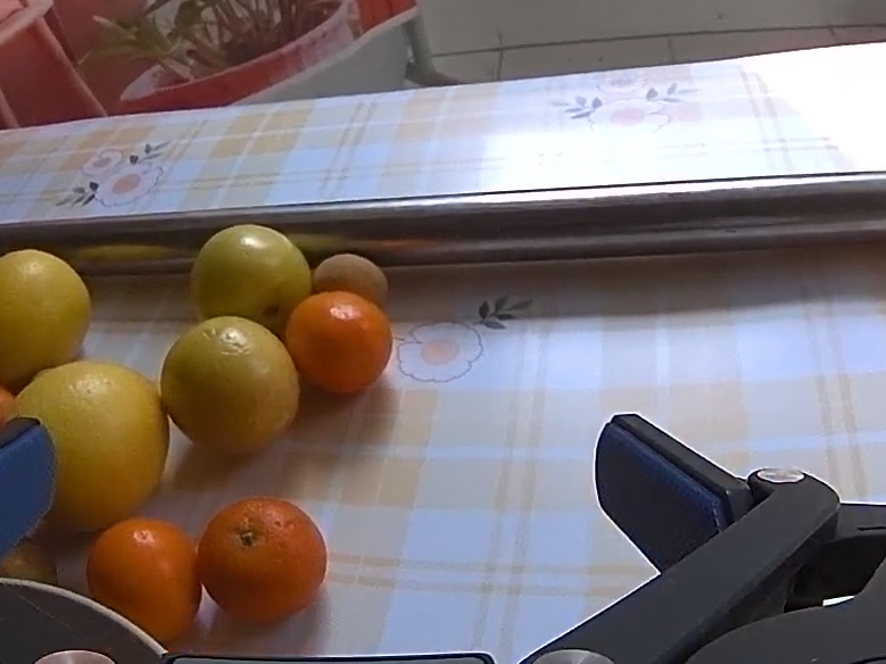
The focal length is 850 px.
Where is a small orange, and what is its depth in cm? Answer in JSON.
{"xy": [337, 334], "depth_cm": 28.8}
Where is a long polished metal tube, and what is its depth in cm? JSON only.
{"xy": [607, 212], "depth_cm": 30.7}
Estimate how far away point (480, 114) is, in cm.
43.1
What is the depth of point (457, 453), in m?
0.270
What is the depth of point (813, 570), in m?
0.075
